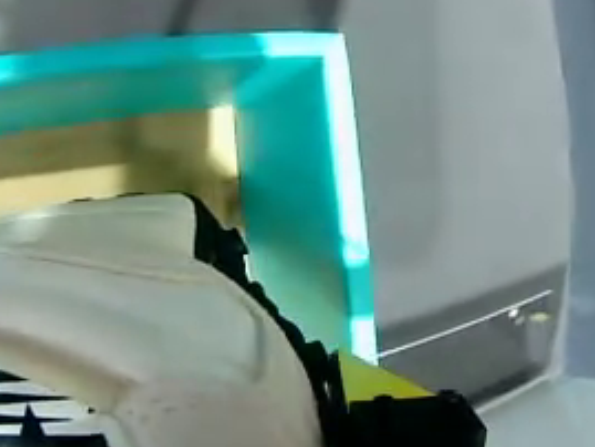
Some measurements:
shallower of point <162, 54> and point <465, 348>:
point <162, 54>
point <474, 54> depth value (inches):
12
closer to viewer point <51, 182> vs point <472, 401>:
point <51, 182>
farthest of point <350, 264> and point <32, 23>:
point <32, 23>
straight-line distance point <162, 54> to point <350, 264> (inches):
3
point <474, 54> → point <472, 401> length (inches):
11
